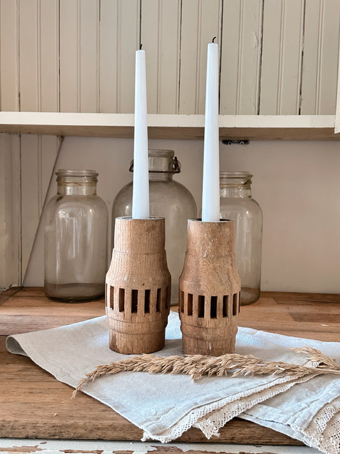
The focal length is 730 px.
Tell me if the clear glass jar seen at (164,207) would slide into a 10 inches opening without touching the sides. (yes/no)
=> yes
teleop here, will the wooden candle holder seen at (209,290) fit between the pads at 2.5 inches open? (yes/no)
=> no
Sanity check: how long is the wooden candle holder seen at (209,290) really? A rough figure will do. Reply in plain English.
=> In real life, the wooden candle holder seen at (209,290) is about 7 inches long.
